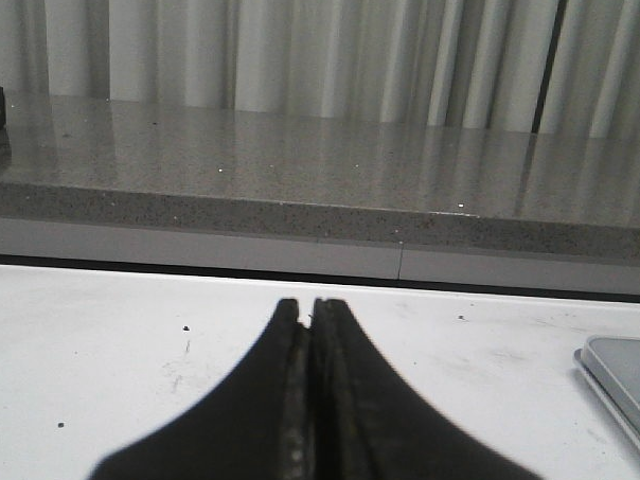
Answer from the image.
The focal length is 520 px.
**Along the viewing direction, how far away is point (120, 272)?**
58.8 cm.

**Point (68, 284) — depth?**
55.4 cm.

**How far into the scene is point (479, 259), counting from the camera?**
60.0 cm.

**How far away does point (11, 30) sit from the point where this was shot?**
99.7 cm.

**Find the distance between point (479, 259) and point (344, 261).**
15.4 cm.

